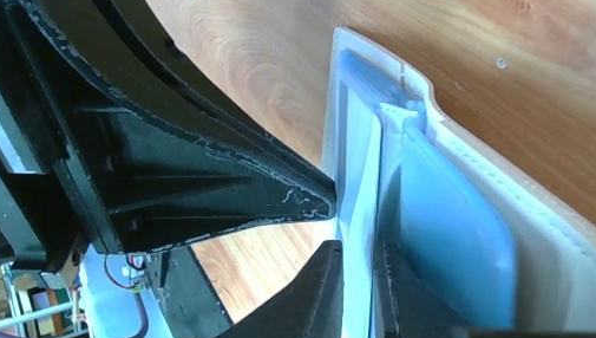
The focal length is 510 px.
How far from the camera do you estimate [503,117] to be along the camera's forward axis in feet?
0.45

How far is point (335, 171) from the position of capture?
7.63 inches

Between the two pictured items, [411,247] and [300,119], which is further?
[300,119]

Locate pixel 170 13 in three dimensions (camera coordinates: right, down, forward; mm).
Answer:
(-83, -102, 350)

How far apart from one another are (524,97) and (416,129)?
0.03 m

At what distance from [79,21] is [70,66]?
1.6 centimetres

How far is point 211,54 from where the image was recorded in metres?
0.30

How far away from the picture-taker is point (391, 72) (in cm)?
16.7

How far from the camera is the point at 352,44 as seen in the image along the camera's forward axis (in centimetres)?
18.5

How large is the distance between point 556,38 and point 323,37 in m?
0.10

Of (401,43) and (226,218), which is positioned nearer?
(401,43)

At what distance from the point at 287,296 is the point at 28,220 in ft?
0.33

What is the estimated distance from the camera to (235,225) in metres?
0.19

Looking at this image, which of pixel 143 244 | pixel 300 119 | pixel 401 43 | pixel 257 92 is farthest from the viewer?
pixel 257 92

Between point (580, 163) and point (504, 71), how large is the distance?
33mm

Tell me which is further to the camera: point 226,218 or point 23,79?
point 226,218

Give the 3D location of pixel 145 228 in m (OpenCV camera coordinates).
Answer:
(-0.055, 0.022, 0.194)

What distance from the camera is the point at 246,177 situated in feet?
0.60

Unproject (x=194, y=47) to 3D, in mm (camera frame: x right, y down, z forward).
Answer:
(-63, -74, 325)

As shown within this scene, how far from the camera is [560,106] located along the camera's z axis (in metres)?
0.12

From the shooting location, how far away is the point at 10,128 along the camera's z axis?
140 millimetres

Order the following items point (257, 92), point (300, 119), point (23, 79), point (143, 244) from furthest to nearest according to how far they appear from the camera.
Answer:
1. point (257, 92)
2. point (300, 119)
3. point (143, 244)
4. point (23, 79)
